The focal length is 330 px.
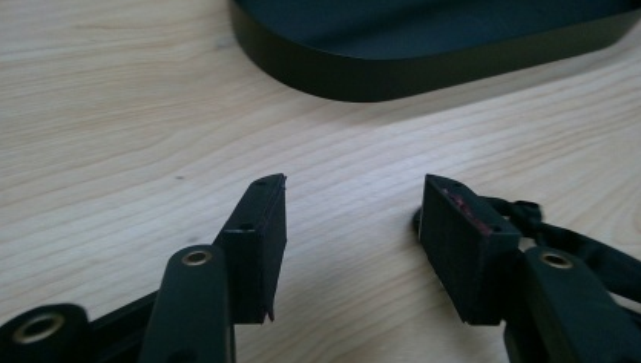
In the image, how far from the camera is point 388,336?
125mm

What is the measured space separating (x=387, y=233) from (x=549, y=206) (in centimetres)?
8.2

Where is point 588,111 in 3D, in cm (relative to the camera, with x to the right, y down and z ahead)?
(15.4, -4.1, 19.0)

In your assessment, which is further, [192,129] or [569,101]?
[569,101]

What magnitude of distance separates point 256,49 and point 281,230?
120 millimetres

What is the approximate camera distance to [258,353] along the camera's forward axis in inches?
4.72

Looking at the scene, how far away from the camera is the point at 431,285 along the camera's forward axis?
0.445ft

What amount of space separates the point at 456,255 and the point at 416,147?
9.4 centimetres

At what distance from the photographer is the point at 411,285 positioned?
135mm

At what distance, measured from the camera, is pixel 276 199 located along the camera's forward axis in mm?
90

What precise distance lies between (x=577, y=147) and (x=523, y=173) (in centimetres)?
4.0

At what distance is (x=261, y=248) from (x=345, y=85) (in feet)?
0.383

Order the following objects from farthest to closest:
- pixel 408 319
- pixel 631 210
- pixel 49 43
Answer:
pixel 49 43 > pixel 631 210 > pixel 408 319

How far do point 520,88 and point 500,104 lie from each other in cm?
2.1

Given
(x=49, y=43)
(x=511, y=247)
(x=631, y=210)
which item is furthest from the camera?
(x=49, y=43)

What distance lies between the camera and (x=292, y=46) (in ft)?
0.521

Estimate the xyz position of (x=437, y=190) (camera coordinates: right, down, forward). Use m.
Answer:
(0.033, 0.003, 0.092)

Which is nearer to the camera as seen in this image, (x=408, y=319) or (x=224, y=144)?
(x=408, y=319)

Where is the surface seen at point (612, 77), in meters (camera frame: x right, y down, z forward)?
(0.182, -0.065, 0.205)

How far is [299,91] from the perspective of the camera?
181 millimetres

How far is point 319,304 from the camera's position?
0.129 metres

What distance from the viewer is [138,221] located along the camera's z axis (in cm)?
14.0

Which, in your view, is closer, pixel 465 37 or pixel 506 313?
pixel 506 313
